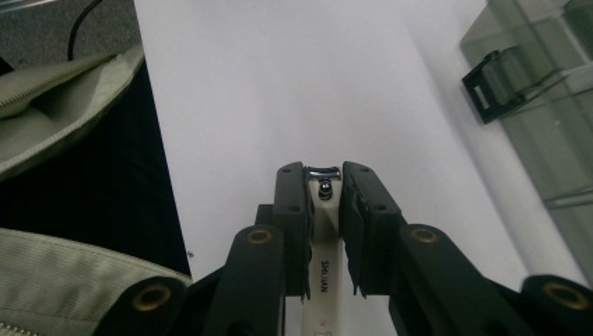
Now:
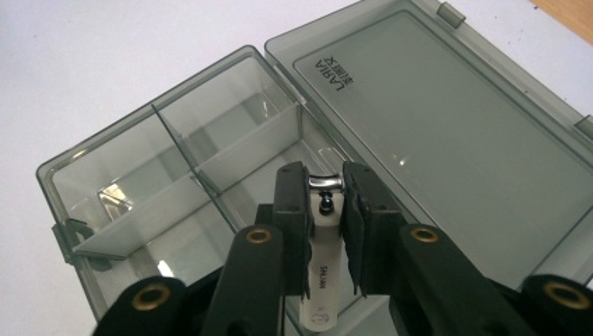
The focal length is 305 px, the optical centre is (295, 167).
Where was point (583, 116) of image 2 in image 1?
out of view
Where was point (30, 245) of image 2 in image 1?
[388, 77]
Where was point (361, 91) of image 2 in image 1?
out of view
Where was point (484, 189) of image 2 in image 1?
out of view
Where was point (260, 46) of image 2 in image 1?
out of view
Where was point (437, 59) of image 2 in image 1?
out of view
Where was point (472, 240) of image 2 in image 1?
out of view
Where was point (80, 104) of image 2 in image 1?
out of view
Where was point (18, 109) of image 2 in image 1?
out of view
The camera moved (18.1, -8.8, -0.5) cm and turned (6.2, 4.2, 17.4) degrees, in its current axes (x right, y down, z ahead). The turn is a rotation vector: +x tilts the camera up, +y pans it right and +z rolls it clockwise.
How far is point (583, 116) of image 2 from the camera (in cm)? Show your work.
Match in image 1: out of view, so can't triangulate
Estimated depth ≈ 18.8 cm
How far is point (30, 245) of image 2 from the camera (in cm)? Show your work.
Match in image 1: (388, 77)
Lens distortion: small
Without the rotation = (388, 77) rotated by (-6.2, -4.2, -17.4) degrees = (337, 93)
Disparity in x = 337 - 30 = 307 px
Pixels from centre = 337 - 295 = 42 px
Depth = (focal length · move right - pixels from centre · move ahead) / disparity = (305 · 18.1 - 42 · (-0.5)) / 307 = (5520.5 - (-21)) / 307 = 5541.5 / 307 = 18.1 cm
